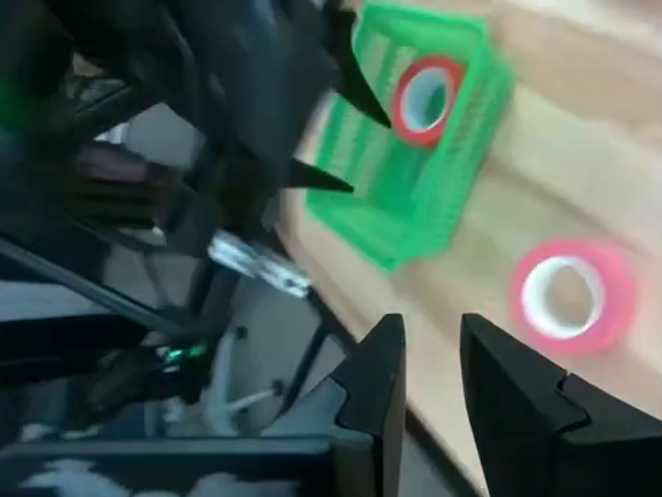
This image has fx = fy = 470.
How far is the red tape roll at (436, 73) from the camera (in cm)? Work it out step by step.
Real size ≈ 5.8 cm
Edges: (408, 141), (440, 55)
Apparent size = √((440 − 408)² + (141 − 55)²) = 92 px
Depth = focal length × real size ÷ apparent size = 470 × 5.8 ÷ 92 = 29.6 cm
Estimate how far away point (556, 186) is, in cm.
27.9
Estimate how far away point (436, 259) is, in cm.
34.4
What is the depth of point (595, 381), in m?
0.262
